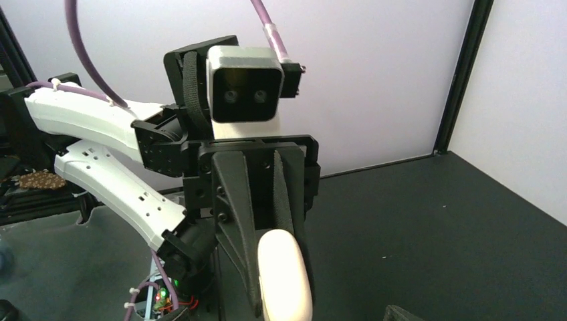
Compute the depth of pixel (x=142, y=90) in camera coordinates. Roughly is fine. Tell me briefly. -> About 615 mm.
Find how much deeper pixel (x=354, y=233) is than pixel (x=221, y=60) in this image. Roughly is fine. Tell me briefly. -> Pixel (x=354, y=233) sits 453 mm further back.
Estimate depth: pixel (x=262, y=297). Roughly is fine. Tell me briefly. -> 143 mm from the camera.
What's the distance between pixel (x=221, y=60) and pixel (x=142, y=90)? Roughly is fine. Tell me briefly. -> It's about 540 mm.
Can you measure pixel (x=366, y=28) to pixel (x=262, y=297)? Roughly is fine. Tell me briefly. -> ~680 mm
